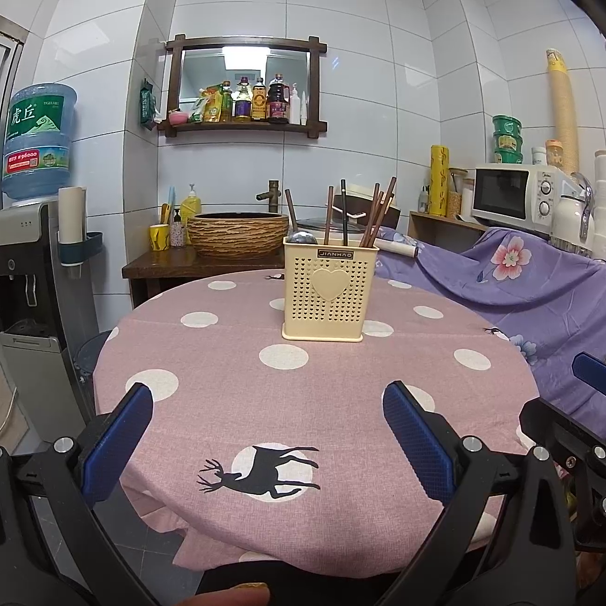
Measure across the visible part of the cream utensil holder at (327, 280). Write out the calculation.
Real size ≈ 13.0 cm
Opposite edges: (285, 288), (369, 291)
Size in pixels = √((369 - 285)² + (291 - 288)²) = 84 px
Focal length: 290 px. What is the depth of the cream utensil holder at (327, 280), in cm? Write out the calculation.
Distance from the camera = focal length · real size / size in pixels = 290 · 13.0 / 84 = 44.9 cm
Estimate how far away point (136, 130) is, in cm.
87.1
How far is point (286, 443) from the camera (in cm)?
25.6
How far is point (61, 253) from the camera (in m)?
0.69
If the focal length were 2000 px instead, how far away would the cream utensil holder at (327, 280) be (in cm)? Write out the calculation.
Distance from the camera = focal length · real size / size in pixels = 2000 · 13.0 / 84 = 309.5 cm
